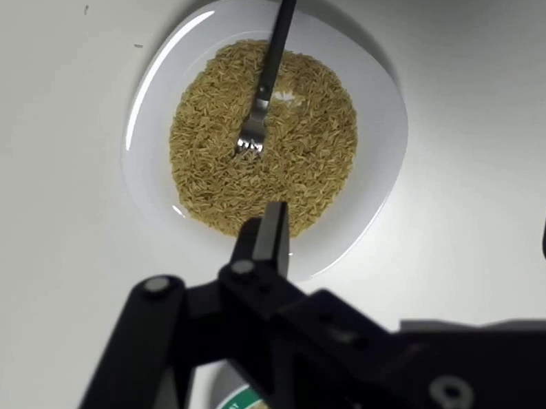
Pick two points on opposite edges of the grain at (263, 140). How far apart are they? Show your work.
Actual size ≈ 16.6 cm
Opposite edges: (232, 234), (292, 53)
Size in the image = √((292 - 232)² + (234 - 53)²) = 191 px
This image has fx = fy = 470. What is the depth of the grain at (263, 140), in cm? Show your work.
Distance = focal length · actual size / size in the image = 470 · 16.6 / 191 = 40.8 cm
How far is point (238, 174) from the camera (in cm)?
40.1
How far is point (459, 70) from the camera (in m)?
0.39
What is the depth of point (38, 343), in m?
0.45
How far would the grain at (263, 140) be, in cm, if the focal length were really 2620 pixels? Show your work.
Distance = focal length · actual size / size in the image = 2620 · 16.6 / 191 = 227.7 cm
